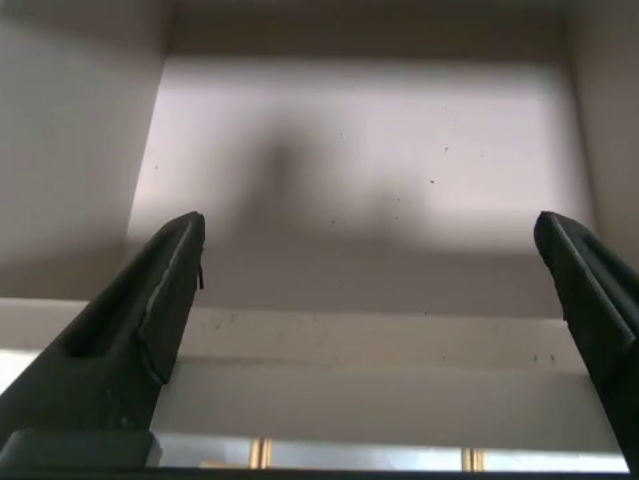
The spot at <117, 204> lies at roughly 0.293 m from the camera.
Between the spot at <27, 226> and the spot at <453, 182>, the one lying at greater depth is the spot at <453, 182>.
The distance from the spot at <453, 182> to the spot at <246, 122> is 0.163 m.
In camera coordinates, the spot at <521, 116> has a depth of 0.326 m.
